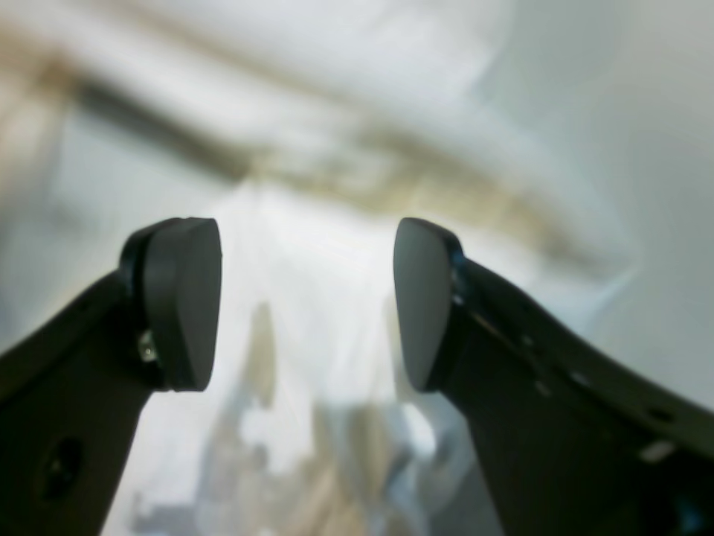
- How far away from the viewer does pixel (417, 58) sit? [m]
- Pixel (417, 58) sits about 0.246 metres away.
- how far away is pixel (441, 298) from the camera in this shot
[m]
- The depth is 0.087 metres.
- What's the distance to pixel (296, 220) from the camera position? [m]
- Maybe 0.234 metres.
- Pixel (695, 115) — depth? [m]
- Around 0.217 metres.
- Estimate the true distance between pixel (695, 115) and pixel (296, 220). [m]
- ~0.213 metres
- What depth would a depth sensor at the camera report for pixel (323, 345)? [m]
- The depth is 0.219 metres.
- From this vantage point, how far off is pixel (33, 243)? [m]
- I'd say 0.253 metres.
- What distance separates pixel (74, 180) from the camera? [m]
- It's roughly 0.259 metres from the lens.
